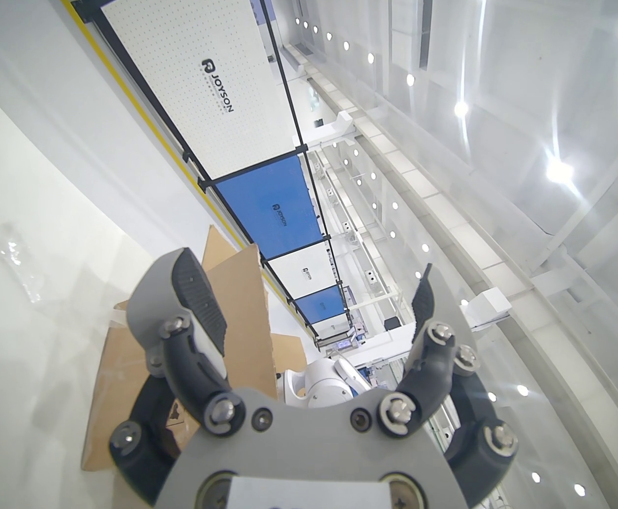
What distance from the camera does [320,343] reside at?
22.735 ft

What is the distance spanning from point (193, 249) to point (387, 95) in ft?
35.68

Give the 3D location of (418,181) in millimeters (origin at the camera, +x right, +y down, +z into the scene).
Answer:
(4566, -3056, 9620)

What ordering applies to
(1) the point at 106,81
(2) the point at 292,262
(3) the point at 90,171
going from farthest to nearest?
1. (2) the point at 292,262
2. (1) the point at 106,81
3. (3) the point at 90,171

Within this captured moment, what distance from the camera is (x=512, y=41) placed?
4782mm

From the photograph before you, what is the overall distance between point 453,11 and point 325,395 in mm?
9487

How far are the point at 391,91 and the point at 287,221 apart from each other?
9.43 m

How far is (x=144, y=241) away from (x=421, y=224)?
33.121 ft

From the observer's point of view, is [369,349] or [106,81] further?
[369,349]

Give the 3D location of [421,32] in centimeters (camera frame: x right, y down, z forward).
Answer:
(352.0, -701.8, 684.9)

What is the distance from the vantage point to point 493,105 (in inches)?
240.84

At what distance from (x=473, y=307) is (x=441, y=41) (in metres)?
8.41

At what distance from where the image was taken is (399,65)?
27.507 ft

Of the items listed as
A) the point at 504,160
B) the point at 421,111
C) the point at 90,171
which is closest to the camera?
the point at 90,171

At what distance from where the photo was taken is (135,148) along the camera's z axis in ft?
5.22

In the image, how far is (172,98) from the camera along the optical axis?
1859 mm

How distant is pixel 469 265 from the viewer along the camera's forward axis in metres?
8.30

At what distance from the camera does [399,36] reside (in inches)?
294.86

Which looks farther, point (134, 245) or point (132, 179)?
point (132, 179)

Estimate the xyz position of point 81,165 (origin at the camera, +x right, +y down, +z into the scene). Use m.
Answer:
(-1.127, -0.439, 1.111)

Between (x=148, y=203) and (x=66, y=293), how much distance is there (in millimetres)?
1475

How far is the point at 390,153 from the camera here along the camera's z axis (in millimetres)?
10335
